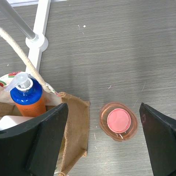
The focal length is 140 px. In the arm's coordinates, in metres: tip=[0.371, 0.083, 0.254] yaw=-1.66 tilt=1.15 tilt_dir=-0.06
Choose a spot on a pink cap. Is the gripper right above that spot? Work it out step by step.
Pink cap: at (118, 121)
Where the gripper would land: (107, 114)
Gap right in the picture: about 0.017 m
Gap up in the picture: about -0.011 m
Picture right, in the arm's axes = (cos(yaw), sin(yaw)) = (cos(-1.66), sin(-1.66)) = (-0.089, -0.996)
Picture up, in the arm's axes = (-sin(yaw), cos(yaw)) = (0.996, -0.089)
Move = gap right * picture right + gap up * picture up = 0.017 * (-0.089, -0.996) + (-0.011) * (0.996, -0.089) = (-0.012, -0.016) m
New position = tip + move = (0.371, 0.083) + (-0.012, -0.016) = (0.359, 0.067) m
Distance to move = sqrt((-0.012)^2 + (-0.016)^2) = 0.02000 m
Lined up (within 0.02 m)? 0.02000 >= 0.02, so no
